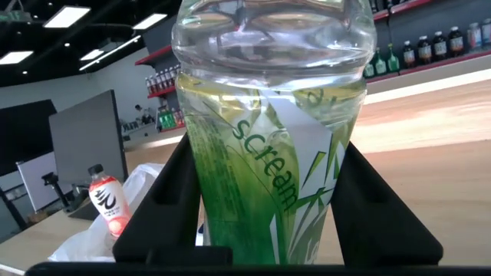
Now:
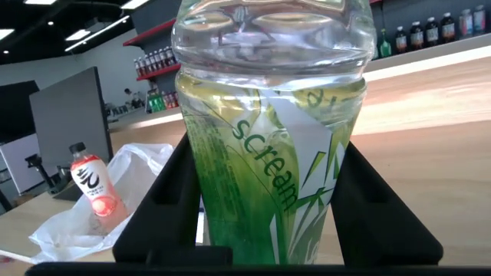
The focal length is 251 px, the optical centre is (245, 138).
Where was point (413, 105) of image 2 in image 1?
[425, 124]
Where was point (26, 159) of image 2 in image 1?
[42, 177]
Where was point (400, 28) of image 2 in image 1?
[407, 43]
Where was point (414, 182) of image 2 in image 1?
[430, 203]
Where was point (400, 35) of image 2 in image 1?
[407, 49]
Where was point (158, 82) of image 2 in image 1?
[168, 98]
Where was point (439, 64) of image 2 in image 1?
[450, 84]
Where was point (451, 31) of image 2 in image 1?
[459, 44]
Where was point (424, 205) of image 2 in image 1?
[442, 229]
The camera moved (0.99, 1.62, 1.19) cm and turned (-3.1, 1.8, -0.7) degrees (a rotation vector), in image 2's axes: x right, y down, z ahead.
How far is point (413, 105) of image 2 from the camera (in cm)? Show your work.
Match in image 1: (425, 124)
Lens distortion: small
With the camera's turn undone = (425, 124) rotated by (3.1, -1.8, 0.7) degrees = (414, 113)
Shift in y = 113 − 105 = 8 px, too small to triangulate
Depth by eye ≈ 53.7 cm
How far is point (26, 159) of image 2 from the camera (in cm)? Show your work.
Match in image 1: (42, 177)
Lens distortion: small
With the camera's turn undone = (42, 177) rotated by (3.1, -1.8, 0.7) degrees = (30, 161)
Shift in x = 30 − 26 = 4 px, too small to triangulate
Depth by eye ≈ 135.9 cm
